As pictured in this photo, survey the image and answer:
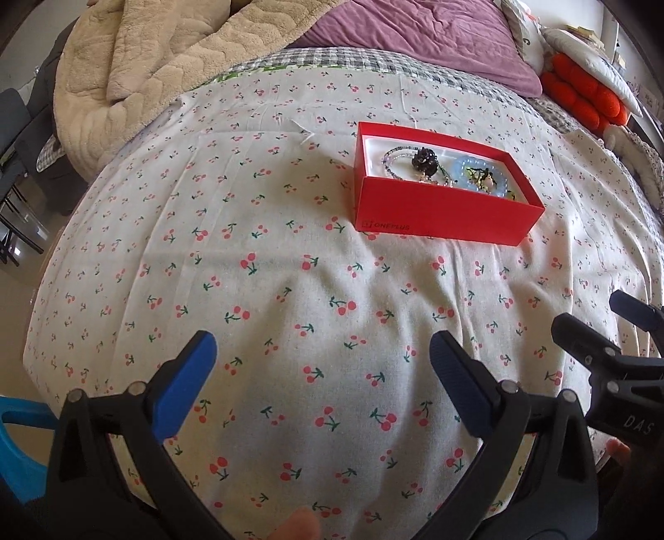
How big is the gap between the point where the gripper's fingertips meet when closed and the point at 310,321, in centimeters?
4.1

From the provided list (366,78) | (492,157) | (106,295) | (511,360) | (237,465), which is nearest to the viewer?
(237,465)

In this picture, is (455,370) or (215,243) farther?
(215,243)

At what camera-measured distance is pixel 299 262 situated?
0.633ft

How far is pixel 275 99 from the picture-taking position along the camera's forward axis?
349 mm

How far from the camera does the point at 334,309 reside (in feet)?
0.579

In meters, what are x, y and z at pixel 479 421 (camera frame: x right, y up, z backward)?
(0.051, -0.051, -0.058)

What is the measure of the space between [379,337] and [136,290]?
21.0 cm

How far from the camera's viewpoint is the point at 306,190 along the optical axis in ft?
0.757

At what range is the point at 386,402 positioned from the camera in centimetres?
14.0

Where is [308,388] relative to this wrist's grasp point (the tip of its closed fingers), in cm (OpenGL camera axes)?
(-0.8, -4.4, -1.3)

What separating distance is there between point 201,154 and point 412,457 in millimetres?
370

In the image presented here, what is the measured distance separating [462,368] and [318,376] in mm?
95

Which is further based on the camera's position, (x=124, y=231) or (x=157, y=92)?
(x=157, y=92)

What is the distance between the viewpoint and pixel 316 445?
4.91 inches

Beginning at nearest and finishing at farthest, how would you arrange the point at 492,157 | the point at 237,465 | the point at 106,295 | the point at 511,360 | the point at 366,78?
the point at 237,465 < the point at 511,360 < the point at 106,295 < the point at 492,157 < the point at 366,78

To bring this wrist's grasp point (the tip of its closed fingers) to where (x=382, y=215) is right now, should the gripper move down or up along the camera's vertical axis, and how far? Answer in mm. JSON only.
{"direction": "up", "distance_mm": 71}

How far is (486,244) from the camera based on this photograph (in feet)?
0.684

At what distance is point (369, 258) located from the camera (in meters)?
0.201

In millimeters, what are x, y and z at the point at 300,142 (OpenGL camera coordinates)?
(-24, 138, -274)

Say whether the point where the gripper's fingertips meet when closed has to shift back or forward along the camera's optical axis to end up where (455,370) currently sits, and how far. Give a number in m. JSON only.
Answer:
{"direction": "back", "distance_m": 0.050}

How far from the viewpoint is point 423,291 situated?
184 mm

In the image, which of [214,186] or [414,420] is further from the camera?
[214,186]

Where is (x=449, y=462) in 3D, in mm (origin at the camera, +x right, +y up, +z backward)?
(85, -132, -113)

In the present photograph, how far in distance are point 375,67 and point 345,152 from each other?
259mm

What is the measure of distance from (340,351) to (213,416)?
96mm

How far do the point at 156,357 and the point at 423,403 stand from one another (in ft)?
0.634
